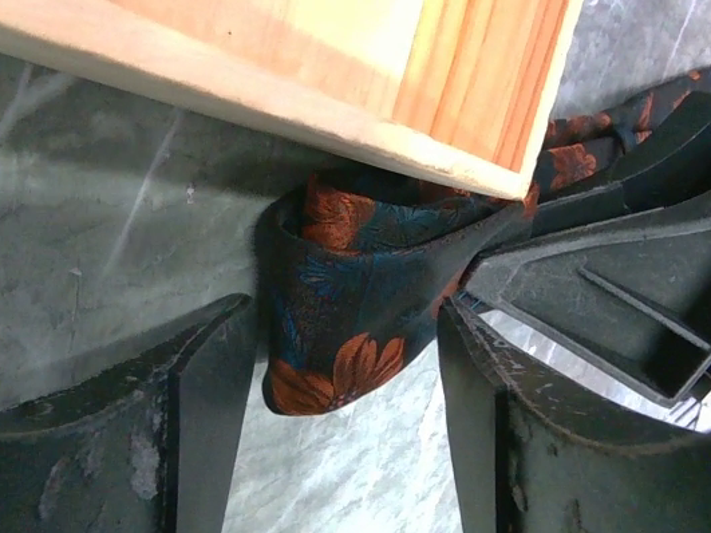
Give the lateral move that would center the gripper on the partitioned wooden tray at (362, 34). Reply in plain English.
From here, 0.4 centimeters right.
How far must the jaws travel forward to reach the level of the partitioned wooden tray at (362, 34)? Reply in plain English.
5.8 centimeters in the pointing direction.
